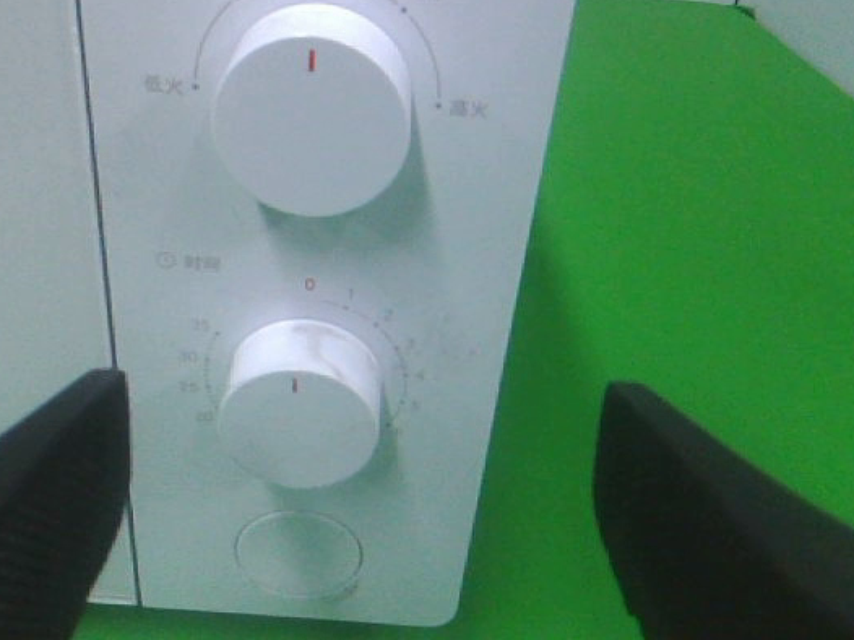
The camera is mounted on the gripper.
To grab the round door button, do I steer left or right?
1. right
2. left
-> 2
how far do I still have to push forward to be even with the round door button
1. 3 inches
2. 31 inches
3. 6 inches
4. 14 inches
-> 1
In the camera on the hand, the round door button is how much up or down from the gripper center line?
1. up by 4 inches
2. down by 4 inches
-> 2
